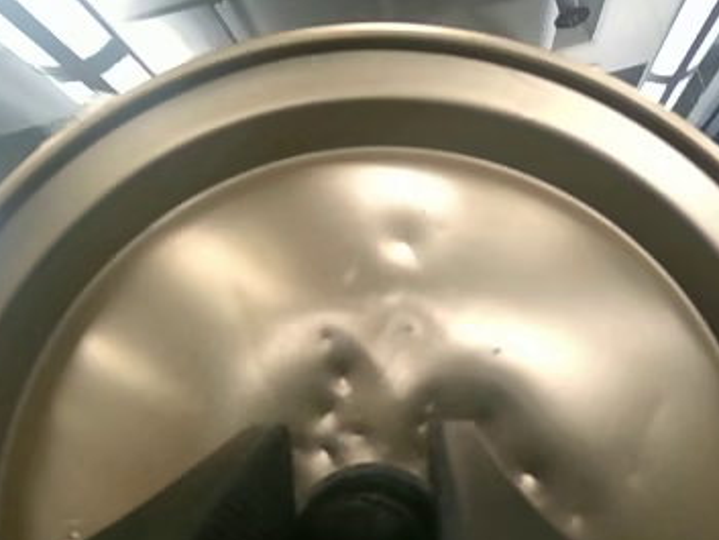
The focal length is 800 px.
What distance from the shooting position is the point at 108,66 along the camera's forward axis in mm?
2333

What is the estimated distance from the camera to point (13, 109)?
277.6cm

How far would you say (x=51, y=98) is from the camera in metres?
2.76

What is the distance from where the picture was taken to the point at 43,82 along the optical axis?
2.64 m

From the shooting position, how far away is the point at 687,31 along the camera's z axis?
2842 mm

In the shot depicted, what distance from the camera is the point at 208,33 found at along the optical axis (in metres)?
2.53

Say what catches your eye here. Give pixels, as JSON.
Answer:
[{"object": "lid", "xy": [402, 270]}]
